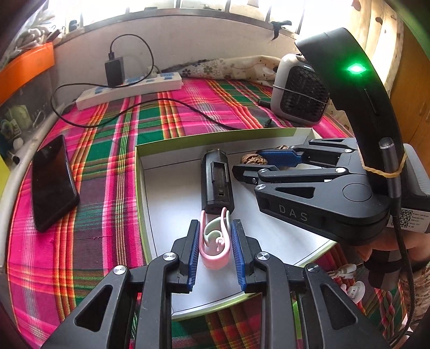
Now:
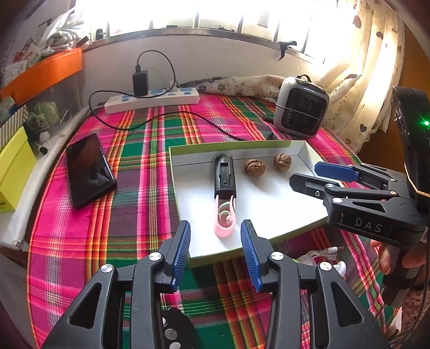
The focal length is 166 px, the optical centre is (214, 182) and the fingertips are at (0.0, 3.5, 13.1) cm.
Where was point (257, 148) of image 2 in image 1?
[254, 138]
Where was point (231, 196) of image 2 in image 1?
[223, 209]
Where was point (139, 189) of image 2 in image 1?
[103, 205]
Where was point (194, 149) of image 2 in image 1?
[173, 145]
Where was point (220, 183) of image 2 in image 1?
[214, 193]
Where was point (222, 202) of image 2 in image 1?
[210, 219]
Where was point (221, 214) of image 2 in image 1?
[208, 236]
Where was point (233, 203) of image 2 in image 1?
[225, 218]
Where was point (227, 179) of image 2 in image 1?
[223, 188]
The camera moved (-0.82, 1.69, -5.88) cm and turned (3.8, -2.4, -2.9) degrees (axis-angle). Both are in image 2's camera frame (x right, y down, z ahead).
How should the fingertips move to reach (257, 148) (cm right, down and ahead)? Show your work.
Same point in image 1: (254, 138)
Lens distortion: small
With the camera's turn undone = (254, 138) rotated by (-3.8, 2.4, 2.9) degrees = (263, 151)
Shift in x = 263 - 257 = 6 px, too small to triangulate
Estimated depth ≈ 25.0 cm
Right of the camera ≈ 6.7 cm
Down from the camera ≈ -5.4 cm
Offset = (right, down, depth) - fingertips = (6.7, -5.4, 25.0) - (0.0, 3.5, 13.1) = (6.7, -8.9, 11.9) cm
Would closing now pinch that exact spot? no
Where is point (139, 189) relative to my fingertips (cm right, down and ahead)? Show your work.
Same point in image 1: (103, 205)
Lens distortion: too large to triangulate
Estimated depth ≈ 20.0 cm
Right of the camera ≈ -9.8 cm
Down from the camera ≈ 0.9 cm
Offset = (right, down, depth) - fingertips = (-9.8, 0.9, 20.0) - (0.0, 3.5, 13.1) = (-9.8, -2.6, 6.9) cm
Would closing now pinch that exact spot? no
